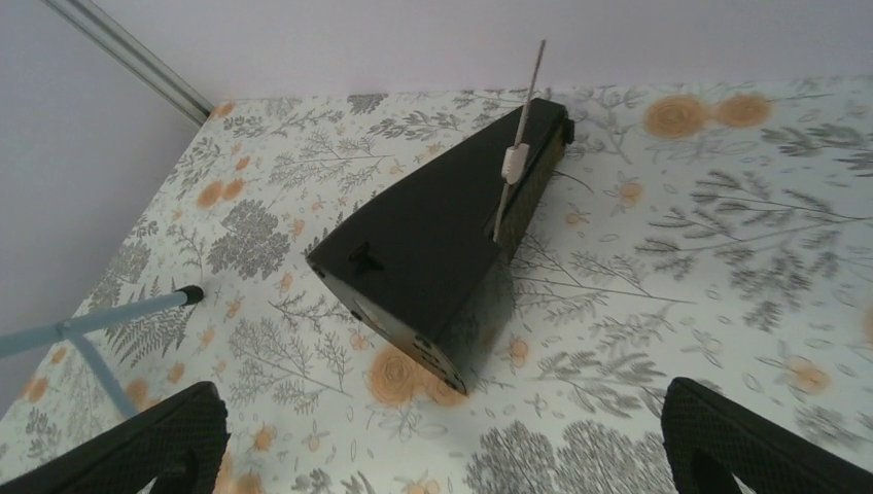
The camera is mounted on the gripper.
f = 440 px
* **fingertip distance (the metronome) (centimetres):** 15
